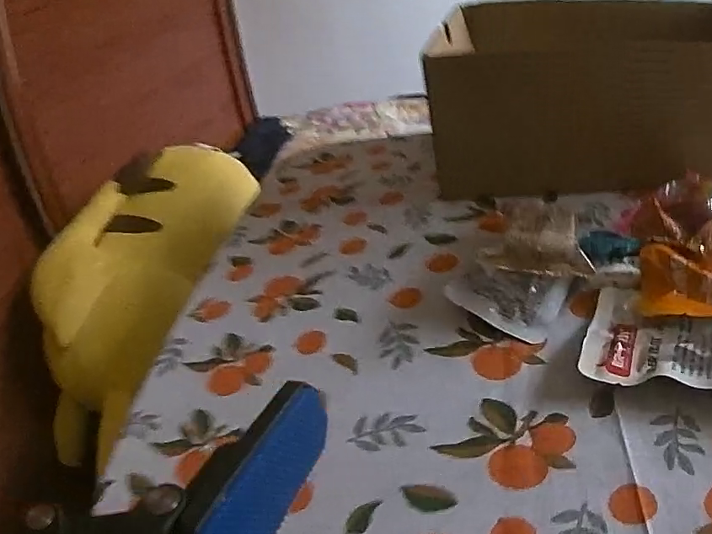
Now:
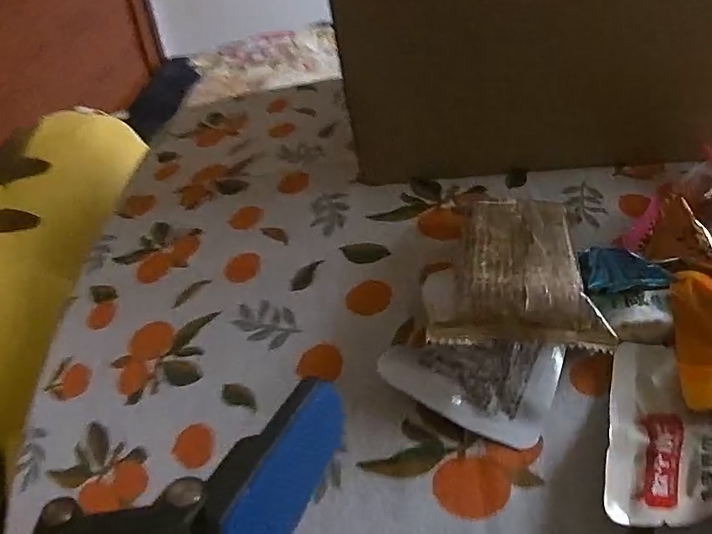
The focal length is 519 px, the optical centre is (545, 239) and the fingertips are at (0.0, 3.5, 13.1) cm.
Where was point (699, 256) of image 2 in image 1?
[664, 235]
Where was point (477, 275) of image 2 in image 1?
[511, 233]
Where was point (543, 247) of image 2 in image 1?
[555, 223]
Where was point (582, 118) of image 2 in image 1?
[595, 154]
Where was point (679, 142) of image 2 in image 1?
[670, 172]
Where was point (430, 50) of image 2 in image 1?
[489, 106]
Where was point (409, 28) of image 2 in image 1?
[475, 91]
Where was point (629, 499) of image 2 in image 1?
[595, 366]
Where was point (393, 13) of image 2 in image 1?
[465, 80]
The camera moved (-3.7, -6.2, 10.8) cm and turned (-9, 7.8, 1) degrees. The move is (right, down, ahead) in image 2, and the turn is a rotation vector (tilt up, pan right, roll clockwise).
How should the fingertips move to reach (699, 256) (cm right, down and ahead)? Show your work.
In image 1: (664, 235)
Lens distortion: small
Without the rotation = (664, 235) rotated by (9, -7.8, -1) degrees = (592, 152)
Parallax in x = 592 - 699 = -107 px
Pixels from centre = 592 - 545 = 47 px
Depth = (focal length * move right - pixels from centre * move ahead) / parallax = (519 * (-3.7) - 47 * 10.8) / (-107) = (-1920.3 - 507.6) / (-107) = -2427.9 / (-107) = 22.7 cm
Right of the camera ~ 6.9 cm
Down from the camera ~ 0.8 cm
Offset = (right, down, depth) - fingertips = (6.9, 0.8, 22.7) - (0.0, 3.5, 13.1) = (6.9, -2.7, 9.6) cm
Would closing now pinch that exact spot? no
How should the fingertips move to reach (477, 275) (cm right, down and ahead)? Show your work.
In image 1: (511, 233)
Lens distortion: small
Without the rotation = (511, 233) rotated by (9, -7.8, -1) degrees = (437, 151)
Parallax in y = 151 - 275 = -124 px
Pixels from centre = 151 - 239 = -88 px
Depth = (focal length * move down - pixels from centre * move ahead) / parallax = (519 * (-6.2) - (-88) * 10.8) / (-124) = (-3217.8 - (-950.4)) / (-124) = -2267.4 / (-124) = 18.3 cm
Right of the camera = (x - centre x) * depth / focal length = (477 - 545) * 18.3 / 519 = -2.4 cm
Down from the camera = (y - centre y) * depth / focal length = (275 - 239) * 18.3 / 519 = 1.3 cm
Offset = (right, down, depth) - fingertips = (-2.4, 1.3, 18.3) - (0.0, 3.5, 13.1) = (-2.4, -2.2, 5.2) cm
Would closing now pinch that exact spot? no
